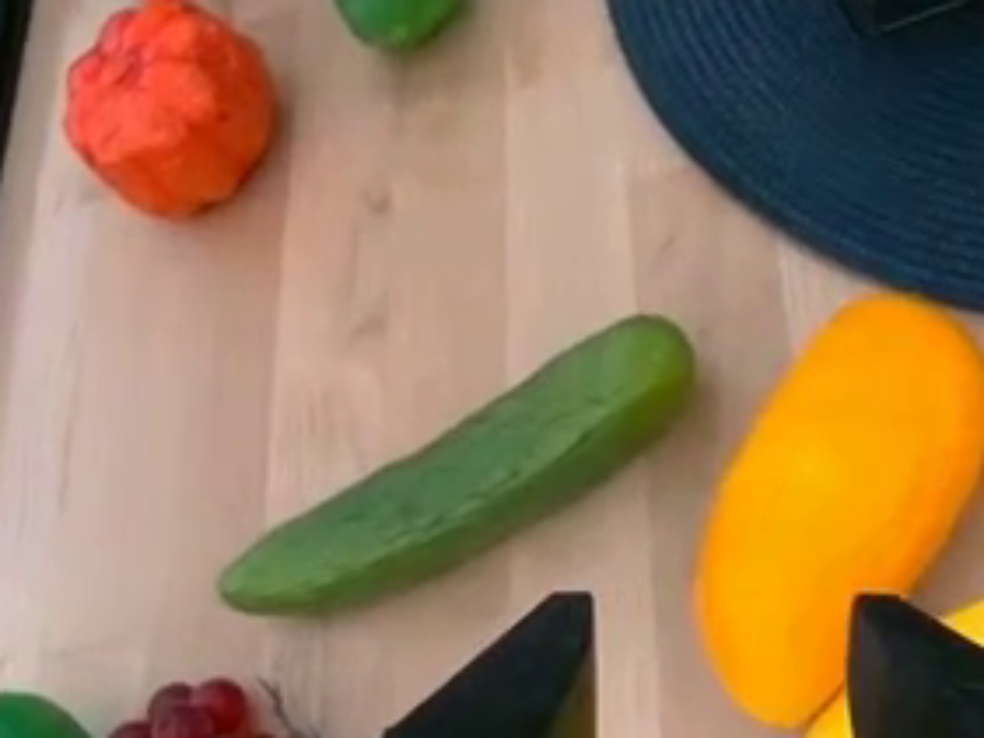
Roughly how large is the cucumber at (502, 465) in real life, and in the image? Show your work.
Actual span ≈ 15.4 cm
Edge pixels: (258, 614), (691, 350)
Span in the image = √((691 - 258)² + (614 - 350)²) = 507 px
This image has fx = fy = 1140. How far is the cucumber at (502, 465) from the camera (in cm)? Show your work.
Distance = focal length × actual span / span in the image = 1140 × 15.4 / 507 = 34.6 cm
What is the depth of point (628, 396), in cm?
32.1
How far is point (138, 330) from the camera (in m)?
0.443
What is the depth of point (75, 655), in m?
0.403
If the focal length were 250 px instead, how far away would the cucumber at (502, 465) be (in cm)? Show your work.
Distance = focal length × actual span / span in the image = 250 × 15.4 / 507 = 7.6 cm
